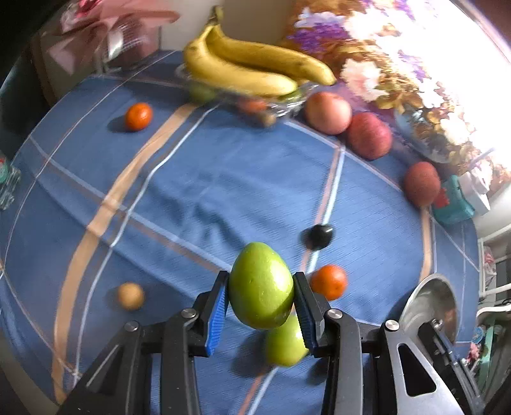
<question>To stretch a string straight from the camera to one object, which needs the shorter string, the small black fruit at (x=318, y=235) or the brown fruit at (x=130, y=296)?</question>
<answer>the brown fruit</answer>
<question>If the robot grabbed the small black fruit at (x=318, y=235) when it meant to grab the brown fruit at (x=130, y=296), did it err to the left or right?</question>
<answer>right</answer>
<question>Should the photographer's focus distance for the green fruit at (x=260, y=289) be set nearer or farther compared with that for the small black fruit at (x=318, y=235)?</question>
<answer>nearer</answer>
<question>From the camera's viewpoint, would 'go left of the small black fruit at (x=318, y=235)' be a good hint for finding the brown fruit at (x=130, y=296)?</question>
<answer>yes</answer>
